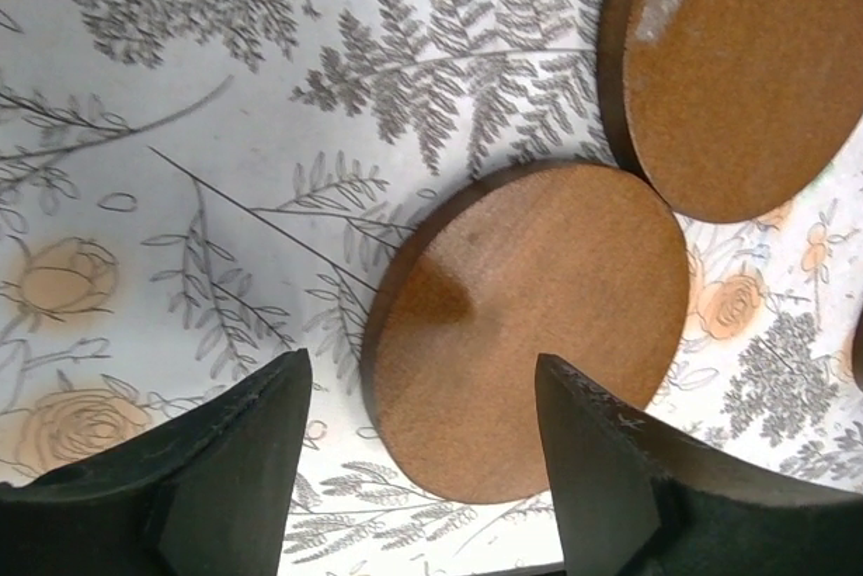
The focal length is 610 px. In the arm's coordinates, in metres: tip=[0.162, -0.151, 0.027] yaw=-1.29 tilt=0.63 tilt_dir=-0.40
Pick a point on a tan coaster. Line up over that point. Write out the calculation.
Tan coaster: at (539, 269)
Where the gripper would land: (404, 348)
Error right in the picture: about 0.039 m
Error up in the picture: about 0.017 m
Picture right, in the arm's axes = (cos(yaw), sin(yaw)) = (cos(-1.29), sin(-1.29)) = (0.277, -0.961)
Picture up, in the arm's axes = (-sin(yaw), cos(yaw)) = (0.961, 0.277)
Move = error right * picture right + error up * picture up = 0.039 * (0.277, -0.961) + 0.017 * (0.961, 0.277) = (0.027, -0.033) m
Goal = tip + move = (0.162, -0.151) + (0.027, -0.033) = (0.189, -0.184) m
Distance to move = sqrt(0.027^2 + (-0.033)^2) = 0.043 m
Lined up before the move (within 0.02 m)? 0.043 >= 0.02, so no
